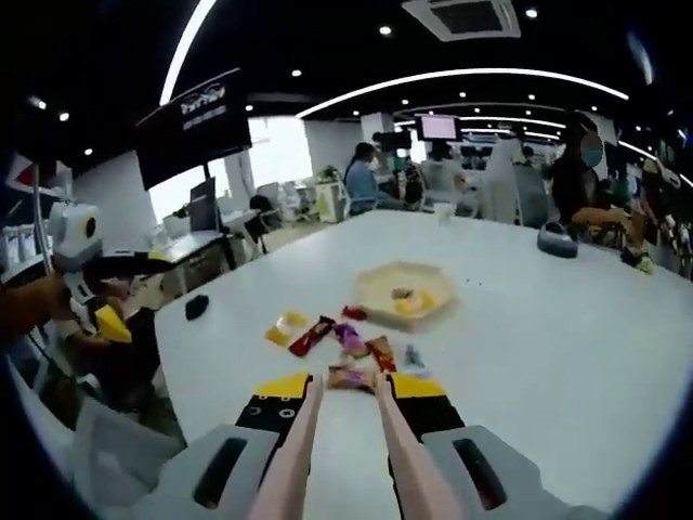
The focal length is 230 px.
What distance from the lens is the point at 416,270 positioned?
0.518 meters

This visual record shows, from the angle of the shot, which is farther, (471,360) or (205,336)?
(205,336)

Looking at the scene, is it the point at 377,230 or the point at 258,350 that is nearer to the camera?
the point at 258,350

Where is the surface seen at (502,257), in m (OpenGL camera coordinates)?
(0.449, 0.032, -0.570)

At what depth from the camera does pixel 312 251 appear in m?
0.704

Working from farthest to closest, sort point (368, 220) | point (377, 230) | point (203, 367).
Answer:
point (368, 220), point (377, 230), point (203, 367)

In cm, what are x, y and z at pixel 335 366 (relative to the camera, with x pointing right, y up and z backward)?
(-2.2, -14.2, -30.9)

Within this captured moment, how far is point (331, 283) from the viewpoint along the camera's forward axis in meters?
0.533

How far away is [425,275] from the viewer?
49.9cm

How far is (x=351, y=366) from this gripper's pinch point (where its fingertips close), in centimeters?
20.5

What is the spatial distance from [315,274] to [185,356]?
1.208 ft

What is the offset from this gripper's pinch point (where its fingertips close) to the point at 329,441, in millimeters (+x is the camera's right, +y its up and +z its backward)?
(-36, -150, -87)

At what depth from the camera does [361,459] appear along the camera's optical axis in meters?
0.190

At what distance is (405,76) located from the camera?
3.353m

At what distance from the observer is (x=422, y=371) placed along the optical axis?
29.7 cm

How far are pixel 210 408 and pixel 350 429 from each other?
0.678ft

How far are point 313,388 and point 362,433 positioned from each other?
0.658 ft

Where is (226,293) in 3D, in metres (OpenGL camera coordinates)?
(-0.320, -0.065, -0.530)

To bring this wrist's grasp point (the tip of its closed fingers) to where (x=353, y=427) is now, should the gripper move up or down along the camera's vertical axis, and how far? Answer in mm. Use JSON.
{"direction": "down", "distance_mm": 139}

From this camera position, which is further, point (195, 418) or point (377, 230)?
point (377, 230)

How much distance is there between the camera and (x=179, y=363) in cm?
31.5

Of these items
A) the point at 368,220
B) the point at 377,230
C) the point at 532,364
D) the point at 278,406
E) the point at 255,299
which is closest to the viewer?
the point at 278,406

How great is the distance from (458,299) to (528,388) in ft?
0.783

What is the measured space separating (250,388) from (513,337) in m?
0.440

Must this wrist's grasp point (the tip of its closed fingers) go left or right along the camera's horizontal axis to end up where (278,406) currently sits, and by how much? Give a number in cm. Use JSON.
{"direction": "left", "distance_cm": 3.8}

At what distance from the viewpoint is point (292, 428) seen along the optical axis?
0.189 feet

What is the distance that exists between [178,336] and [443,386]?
1.699 feet
